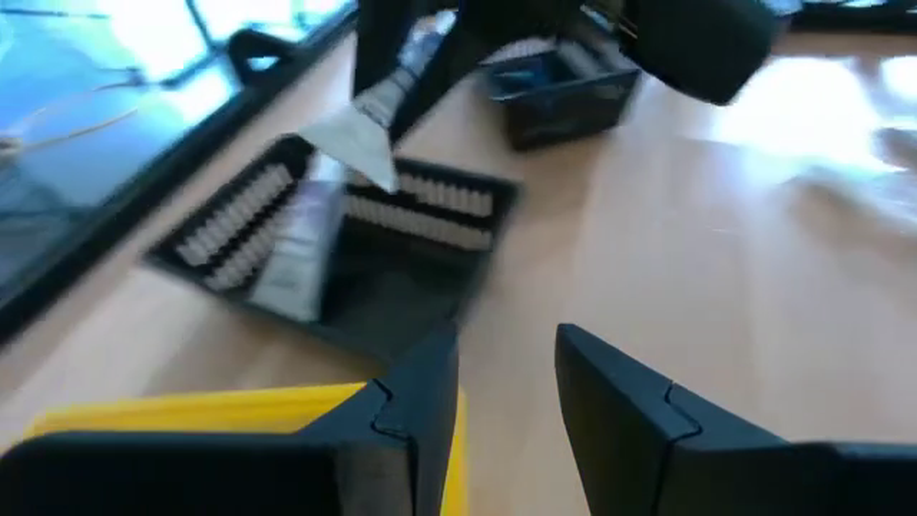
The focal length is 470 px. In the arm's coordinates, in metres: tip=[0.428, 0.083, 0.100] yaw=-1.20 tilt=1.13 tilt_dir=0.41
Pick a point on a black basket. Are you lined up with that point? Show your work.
Black basket: at (421, 234)
Spot straight below the gripper: (508, 493)
Gap right in the image ≈ -0.041 m
Gap up in the image ≈ 0.142 m
Image right, in the arm's axes = (cos(yaw), sin(yaw)) = (cos(-1.20), sin(-1.20)) = (0.362, -0.932)
Image up, in the arm's axes = (-sin(yaw), cos(yaw)) = (0.932, 0.362)
Move = gap right × image right + gap up × image up = -0.041 × (0.362, -0.932) + 0.142 × (0.932, 0.362) = (0.118, 0.090) m
New position = tip + move = (0.428, 0.083) + (0.118, 0.090) = (0.546, 0.173) m
Length of the move = √(0.118² + 0.090²) = 0.148 m
Lined up (within 0.02 m)? 0.148 ≥ 0.02, so no
